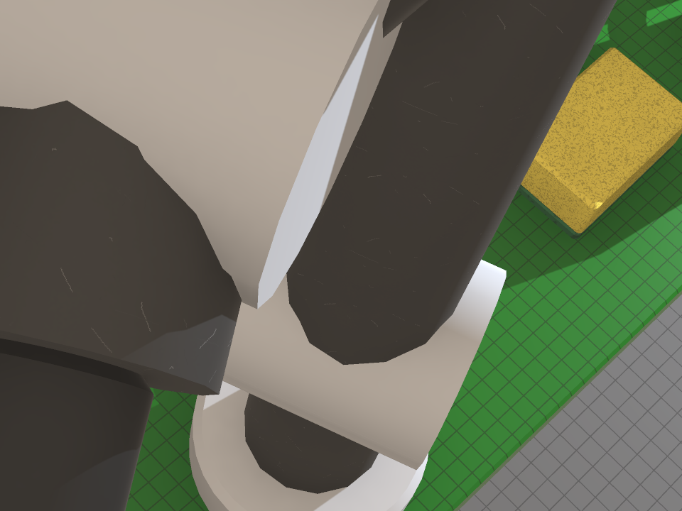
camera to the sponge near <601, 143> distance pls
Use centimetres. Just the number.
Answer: 74.5
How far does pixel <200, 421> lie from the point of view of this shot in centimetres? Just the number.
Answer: 63.8
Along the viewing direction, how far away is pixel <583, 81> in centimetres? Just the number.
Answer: 76.3
